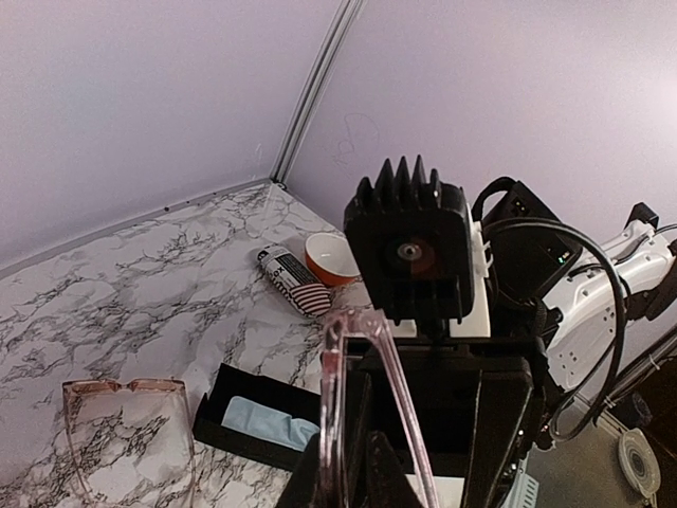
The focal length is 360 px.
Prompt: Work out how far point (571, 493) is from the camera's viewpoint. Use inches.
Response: 18.6 in

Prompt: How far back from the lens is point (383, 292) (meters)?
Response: 0.125 m

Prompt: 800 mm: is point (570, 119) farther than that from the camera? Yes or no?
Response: No

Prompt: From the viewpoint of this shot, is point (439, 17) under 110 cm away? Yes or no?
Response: Yes

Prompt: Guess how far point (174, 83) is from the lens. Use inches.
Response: 19.2 in

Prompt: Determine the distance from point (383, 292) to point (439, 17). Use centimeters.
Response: 72.4 cm

